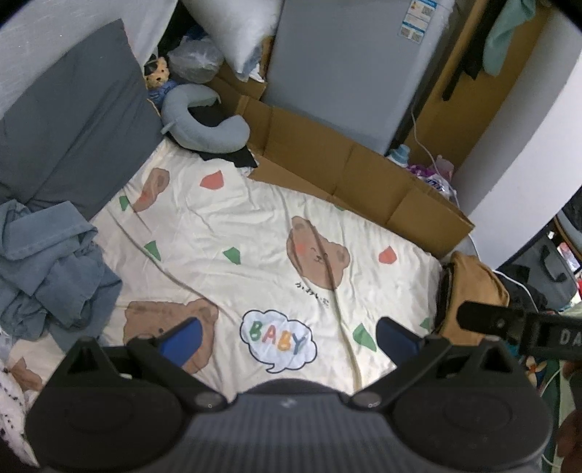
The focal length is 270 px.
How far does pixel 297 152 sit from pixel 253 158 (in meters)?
0.15

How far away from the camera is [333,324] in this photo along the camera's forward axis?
627 millimetres

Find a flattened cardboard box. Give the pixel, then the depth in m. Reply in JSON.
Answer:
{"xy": [349, 171], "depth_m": 0.822}

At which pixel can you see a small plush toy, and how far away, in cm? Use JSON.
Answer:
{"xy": [158, 74], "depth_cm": 62.7}

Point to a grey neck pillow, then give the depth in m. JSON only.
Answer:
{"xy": [203, 127], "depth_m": 0.715}

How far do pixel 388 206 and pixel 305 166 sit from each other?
31.5 cm

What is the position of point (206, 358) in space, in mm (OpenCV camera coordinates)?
(-173, 227, 523)

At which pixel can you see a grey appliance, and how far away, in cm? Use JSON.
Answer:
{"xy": [349, 62], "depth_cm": 61.1}

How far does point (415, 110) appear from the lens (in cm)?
86.0

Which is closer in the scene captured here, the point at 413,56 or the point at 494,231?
the point at 413,56

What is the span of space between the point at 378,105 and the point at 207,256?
65.2 centimetres

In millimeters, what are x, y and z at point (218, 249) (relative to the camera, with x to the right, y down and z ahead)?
(-178, -8, 673)

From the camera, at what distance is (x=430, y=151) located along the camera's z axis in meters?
0.91

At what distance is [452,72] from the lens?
639 millimetres

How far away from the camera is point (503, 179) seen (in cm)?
54.9

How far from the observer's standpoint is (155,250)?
61.7cm

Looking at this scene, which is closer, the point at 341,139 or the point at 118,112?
the point at 118,112

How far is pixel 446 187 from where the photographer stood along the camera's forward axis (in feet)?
2.39

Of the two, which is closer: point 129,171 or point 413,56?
point 413,56

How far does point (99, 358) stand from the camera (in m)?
0.06

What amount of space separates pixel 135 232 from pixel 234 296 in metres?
0.32

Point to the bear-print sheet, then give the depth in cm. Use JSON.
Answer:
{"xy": [254, 233], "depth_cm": 72.7}

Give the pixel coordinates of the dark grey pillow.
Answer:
[72, 120]
